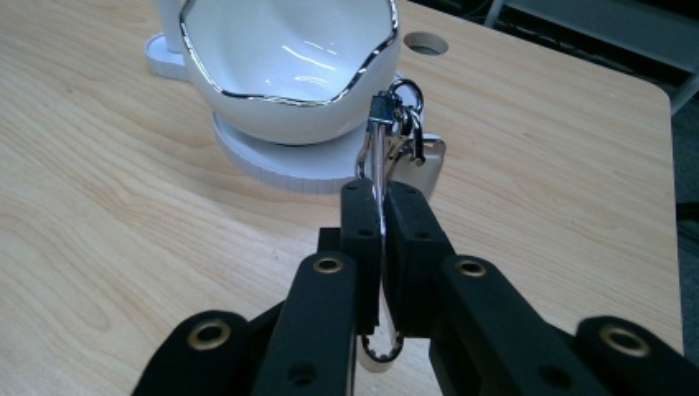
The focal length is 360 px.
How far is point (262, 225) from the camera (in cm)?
22.9
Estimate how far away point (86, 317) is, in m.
0.18
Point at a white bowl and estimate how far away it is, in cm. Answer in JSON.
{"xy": [289, 61], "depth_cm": 27.7}
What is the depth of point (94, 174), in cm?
24.2
